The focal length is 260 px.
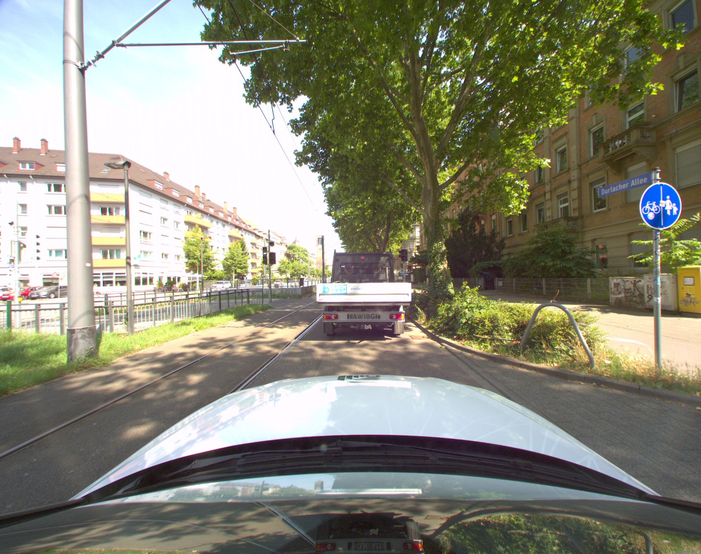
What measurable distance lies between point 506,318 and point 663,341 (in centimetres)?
303

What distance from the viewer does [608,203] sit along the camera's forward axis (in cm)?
1591

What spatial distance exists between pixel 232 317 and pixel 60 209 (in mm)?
47509

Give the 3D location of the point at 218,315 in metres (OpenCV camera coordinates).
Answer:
(-5.36, 1.54, 10.27)

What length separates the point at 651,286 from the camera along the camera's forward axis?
25.7 feet

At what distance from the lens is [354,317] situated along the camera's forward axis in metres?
6.30

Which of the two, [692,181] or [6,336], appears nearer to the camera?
[6,336]

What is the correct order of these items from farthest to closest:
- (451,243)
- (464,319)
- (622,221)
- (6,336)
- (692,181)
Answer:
(451,243) > (622,221) > (692,181) > (6,336) > (464,319)

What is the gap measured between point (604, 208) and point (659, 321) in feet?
44.3

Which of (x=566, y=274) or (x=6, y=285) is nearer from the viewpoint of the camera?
(x=566, y=274)

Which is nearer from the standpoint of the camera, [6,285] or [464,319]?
[464,319]

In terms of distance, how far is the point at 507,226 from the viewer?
2687 cm

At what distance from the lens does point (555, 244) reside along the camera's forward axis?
1269 cm

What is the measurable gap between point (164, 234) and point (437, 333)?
49.2 metres

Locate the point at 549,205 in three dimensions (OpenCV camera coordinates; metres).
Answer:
(15.14, -5.39, 20.50)

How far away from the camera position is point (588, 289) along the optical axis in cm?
1055

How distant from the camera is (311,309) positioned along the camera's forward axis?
41.3 ft

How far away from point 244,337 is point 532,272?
14.3 metres

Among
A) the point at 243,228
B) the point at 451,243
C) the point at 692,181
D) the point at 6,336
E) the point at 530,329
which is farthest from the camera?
the point at 243,228

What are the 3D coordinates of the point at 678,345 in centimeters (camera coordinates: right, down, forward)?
(612, 130, 497)

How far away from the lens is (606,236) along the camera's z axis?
1607 centimetres

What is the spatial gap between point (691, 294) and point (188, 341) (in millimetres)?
13062

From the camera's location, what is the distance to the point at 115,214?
40.0m
